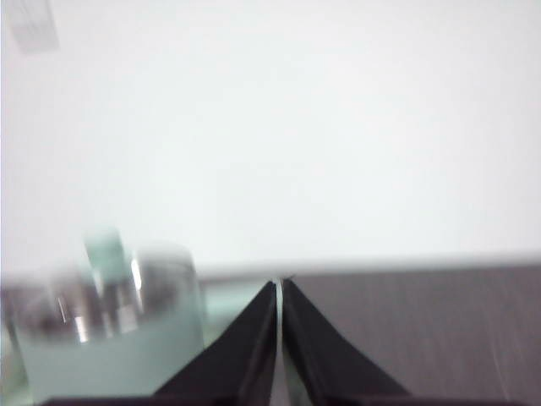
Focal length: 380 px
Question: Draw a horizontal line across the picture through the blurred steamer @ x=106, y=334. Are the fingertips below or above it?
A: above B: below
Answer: A

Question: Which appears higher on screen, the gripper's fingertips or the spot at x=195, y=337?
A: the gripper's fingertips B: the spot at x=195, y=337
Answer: A

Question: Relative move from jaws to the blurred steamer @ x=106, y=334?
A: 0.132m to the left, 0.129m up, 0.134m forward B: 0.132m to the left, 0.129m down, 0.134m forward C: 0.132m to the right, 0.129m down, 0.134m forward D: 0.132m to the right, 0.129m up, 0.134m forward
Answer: B

